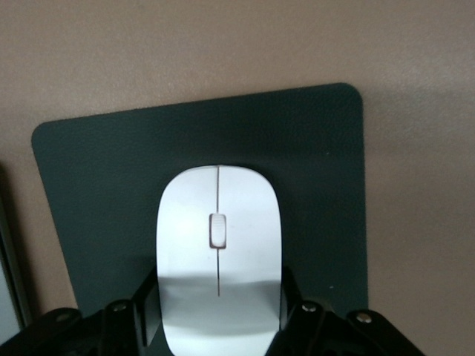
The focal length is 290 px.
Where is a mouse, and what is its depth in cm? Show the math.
Location: (220, 235)
Edge pixels: (156, 260), (281, 260)
Span in the image = 281 - 156 = 125 px
Physical span ~ 5.6 cm
Depth = focal length * physical span / span in the image = 290 * 5.6 / 125 = 13.0 cm
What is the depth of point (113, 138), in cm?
14.0
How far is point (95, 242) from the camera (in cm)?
15.2
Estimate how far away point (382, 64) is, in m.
0.133
